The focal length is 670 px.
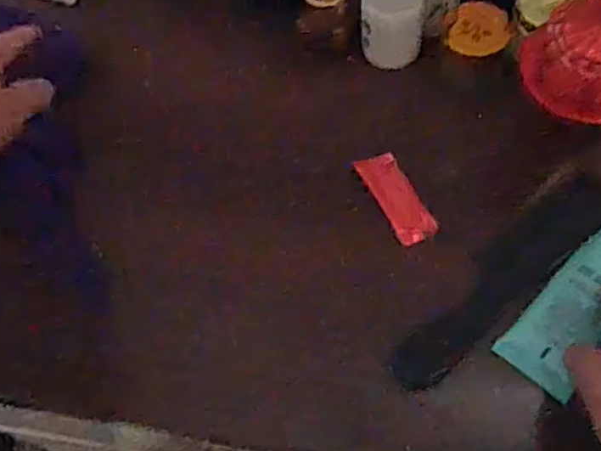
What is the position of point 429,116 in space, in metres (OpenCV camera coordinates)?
(0.085, -0.071, 0.436)

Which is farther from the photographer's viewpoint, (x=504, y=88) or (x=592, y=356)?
(x=504, y=88)

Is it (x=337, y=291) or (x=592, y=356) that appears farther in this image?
(x=337, y=291)

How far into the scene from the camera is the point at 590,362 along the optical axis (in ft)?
0.98

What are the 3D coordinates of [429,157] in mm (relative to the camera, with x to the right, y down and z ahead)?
(86, -45, 436)

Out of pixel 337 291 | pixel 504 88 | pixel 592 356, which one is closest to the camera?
pixel 592 356

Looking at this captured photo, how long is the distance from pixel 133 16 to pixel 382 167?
0.719 ft

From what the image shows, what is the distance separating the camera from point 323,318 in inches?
18.73

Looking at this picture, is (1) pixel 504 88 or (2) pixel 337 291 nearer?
(1) pixel 504 88

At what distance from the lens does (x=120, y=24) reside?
0.49 m

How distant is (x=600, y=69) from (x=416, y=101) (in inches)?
5.33

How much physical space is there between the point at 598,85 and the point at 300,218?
0.736 feet

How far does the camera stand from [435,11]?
0.43 metres

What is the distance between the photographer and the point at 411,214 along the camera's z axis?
0.39 metres

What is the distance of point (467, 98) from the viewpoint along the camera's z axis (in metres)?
0.42

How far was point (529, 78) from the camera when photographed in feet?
1.20

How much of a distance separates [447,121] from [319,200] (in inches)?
4.21

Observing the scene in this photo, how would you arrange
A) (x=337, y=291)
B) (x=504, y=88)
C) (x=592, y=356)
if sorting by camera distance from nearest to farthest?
(x=592, y=356) < (x=504, y=88) < (x=337, y=291)

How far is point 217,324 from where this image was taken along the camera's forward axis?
494mm

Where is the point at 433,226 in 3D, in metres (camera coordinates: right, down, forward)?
(0.078, 0.000, 0.384)

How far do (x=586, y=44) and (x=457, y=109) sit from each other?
0.337 feet

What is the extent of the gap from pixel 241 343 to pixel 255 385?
0.03 metres

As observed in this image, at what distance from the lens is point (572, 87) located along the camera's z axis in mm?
337
